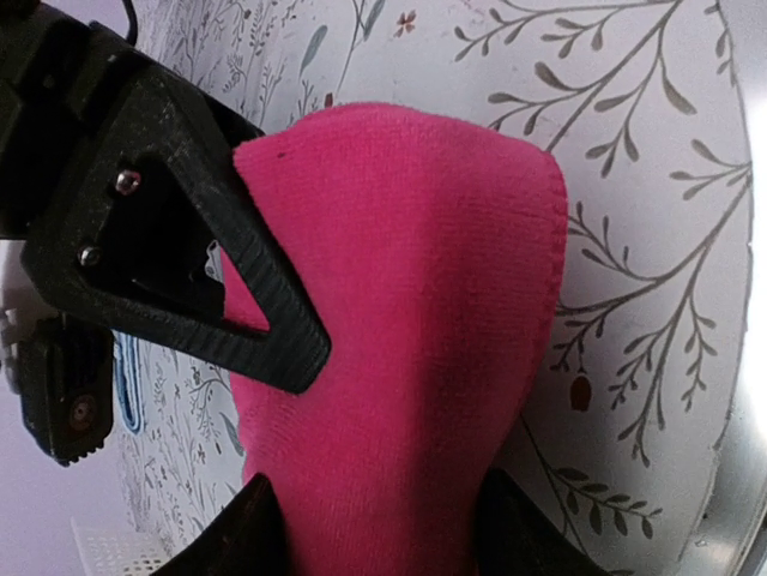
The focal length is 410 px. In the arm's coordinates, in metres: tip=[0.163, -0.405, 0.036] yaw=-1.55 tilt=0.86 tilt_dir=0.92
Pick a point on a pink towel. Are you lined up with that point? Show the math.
Pink towel: pixel (379, 485)
Going straight down, the gripper lands at: (381, 489)
Gap right in the picture ~ 0.018 m
Gap up in the picture ~ 0.015 m
Picture right, in the arm's axes = (cos(yaw), sin(yaw)) = (cos(-1.55), sin(-1.55)) = (0.021, -1.000)
Picture up, in the arm's axes = (-sin(yaw), cos(yaw)) = (1.000, 0.021)
Move = gap right * picture right + gap up * picture up = 0.018 * (0.021, -1.000) + 0.015 * (1.000, 0.021) = (0.015, -0.018) m
Target = tip + move = (0.163, -0.405) + (0.015, -0.018) = (0.178, -0.423) m
Length of the move = sqrt(0.015**2 + (-0.018)**2) = 0.023 m
Lined up (within 0.02 m)? 0.023 >= 0.02, so no
